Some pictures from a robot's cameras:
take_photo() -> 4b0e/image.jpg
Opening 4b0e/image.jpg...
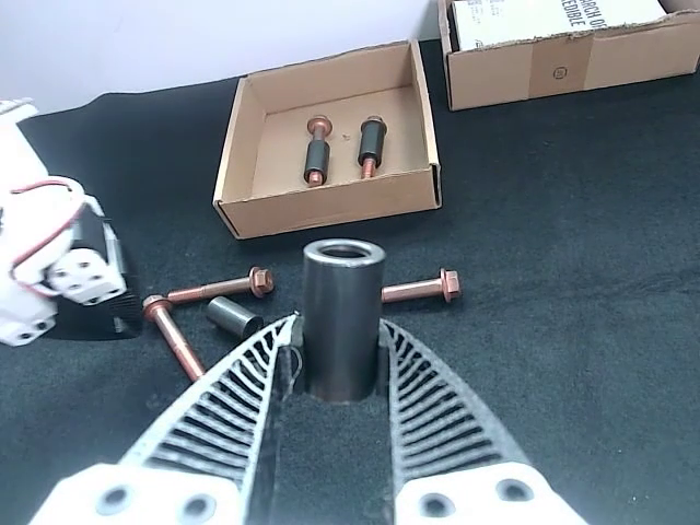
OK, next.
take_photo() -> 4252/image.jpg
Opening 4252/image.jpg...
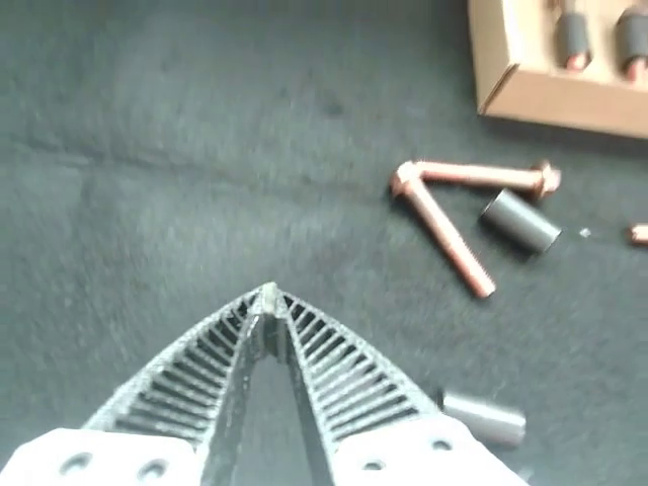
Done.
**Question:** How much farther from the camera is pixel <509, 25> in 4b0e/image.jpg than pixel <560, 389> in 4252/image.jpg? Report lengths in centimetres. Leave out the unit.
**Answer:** 19.6

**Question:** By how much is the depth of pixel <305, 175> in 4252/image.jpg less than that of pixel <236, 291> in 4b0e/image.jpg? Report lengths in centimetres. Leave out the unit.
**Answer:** 11.0

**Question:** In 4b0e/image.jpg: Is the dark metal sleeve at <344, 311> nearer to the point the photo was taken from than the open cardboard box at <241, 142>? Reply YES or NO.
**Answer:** YES

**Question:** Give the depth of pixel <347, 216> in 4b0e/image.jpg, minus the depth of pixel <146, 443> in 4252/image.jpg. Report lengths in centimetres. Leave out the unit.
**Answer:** 27.5

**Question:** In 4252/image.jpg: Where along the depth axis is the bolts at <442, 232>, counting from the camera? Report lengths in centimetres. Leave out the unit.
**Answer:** 21.7

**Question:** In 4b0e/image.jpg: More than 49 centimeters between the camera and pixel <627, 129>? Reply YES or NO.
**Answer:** NO

